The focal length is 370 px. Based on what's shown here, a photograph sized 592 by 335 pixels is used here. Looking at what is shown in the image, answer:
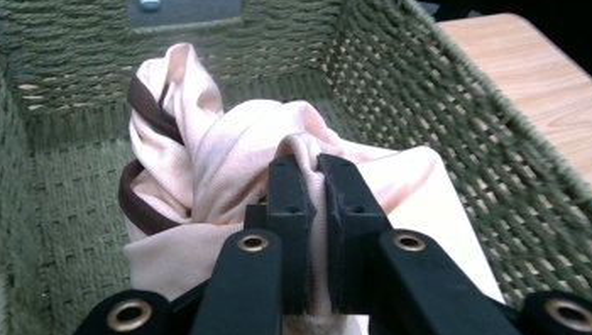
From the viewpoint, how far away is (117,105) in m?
0.286

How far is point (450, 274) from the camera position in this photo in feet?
0.214

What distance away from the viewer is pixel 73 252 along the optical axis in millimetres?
220

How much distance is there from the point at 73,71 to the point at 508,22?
0.515 metres

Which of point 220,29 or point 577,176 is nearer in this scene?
point 577,176

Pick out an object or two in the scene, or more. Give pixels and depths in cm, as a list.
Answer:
- green woven basket (525, 185): 20.0 cm
- pink cloth (252, 185): 12.7 cm

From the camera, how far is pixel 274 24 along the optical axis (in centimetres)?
28.8

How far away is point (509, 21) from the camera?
0.498 m

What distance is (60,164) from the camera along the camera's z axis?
9.79 inches

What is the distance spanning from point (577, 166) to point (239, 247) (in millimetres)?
414

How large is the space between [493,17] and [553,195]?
39.5cm

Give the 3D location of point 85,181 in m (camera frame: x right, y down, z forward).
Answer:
(-0.147, 0.010, 0.247)

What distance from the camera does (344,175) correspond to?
0.100 m

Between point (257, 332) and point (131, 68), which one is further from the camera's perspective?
point (131, 68)

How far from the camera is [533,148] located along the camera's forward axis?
0.631ft

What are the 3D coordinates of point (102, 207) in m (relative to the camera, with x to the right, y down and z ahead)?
(-0.131, 0.027, 0.240)

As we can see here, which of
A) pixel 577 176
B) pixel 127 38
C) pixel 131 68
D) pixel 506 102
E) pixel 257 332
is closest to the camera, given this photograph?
pixel 257 332

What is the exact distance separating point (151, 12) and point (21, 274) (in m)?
1.350
